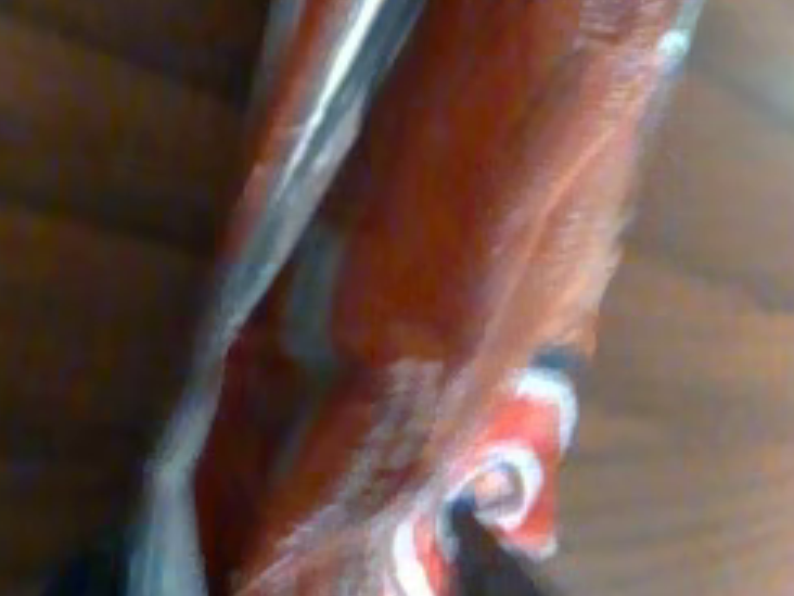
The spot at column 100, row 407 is 0 centimeters above the tabletop.
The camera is 8 centimeters above the tabletop.
